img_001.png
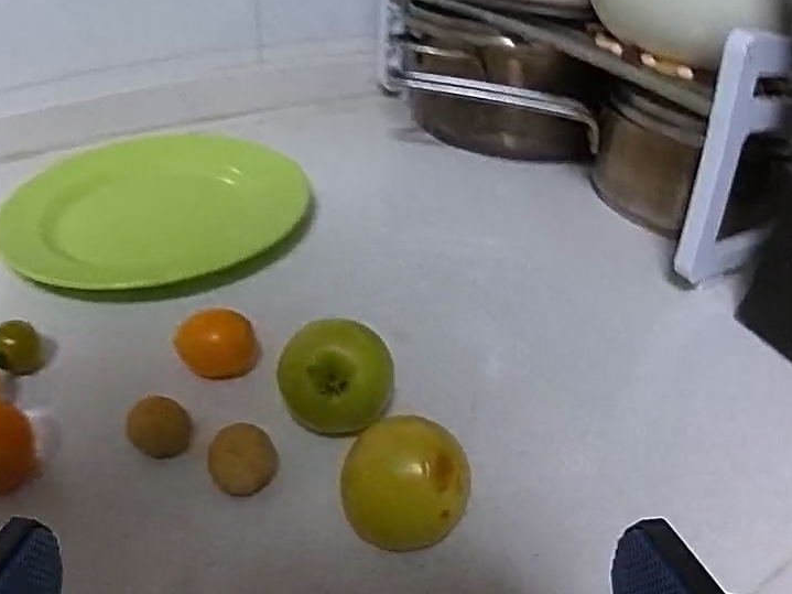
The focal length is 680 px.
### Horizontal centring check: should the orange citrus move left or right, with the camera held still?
right

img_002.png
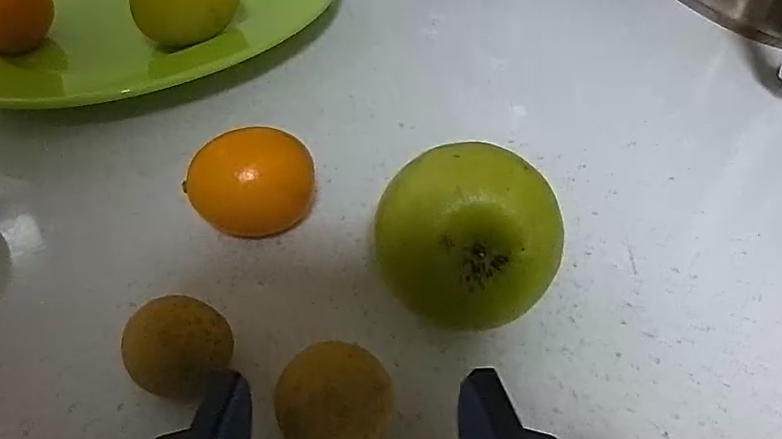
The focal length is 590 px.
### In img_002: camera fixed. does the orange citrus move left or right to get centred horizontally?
right

